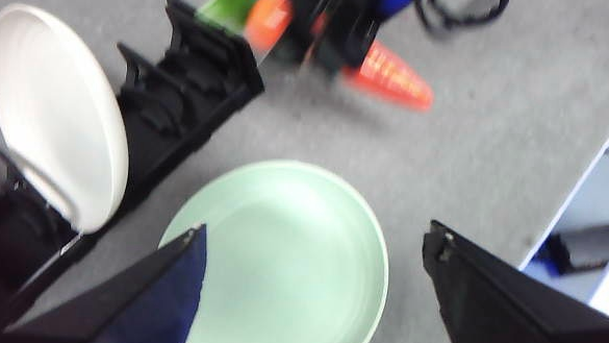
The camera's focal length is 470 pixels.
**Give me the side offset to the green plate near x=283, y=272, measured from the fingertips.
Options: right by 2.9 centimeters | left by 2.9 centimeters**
left by 2.9 centimeters

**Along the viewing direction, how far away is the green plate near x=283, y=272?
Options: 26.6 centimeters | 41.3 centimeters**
41.3 centimeters

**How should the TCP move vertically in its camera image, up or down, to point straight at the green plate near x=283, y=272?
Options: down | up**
down

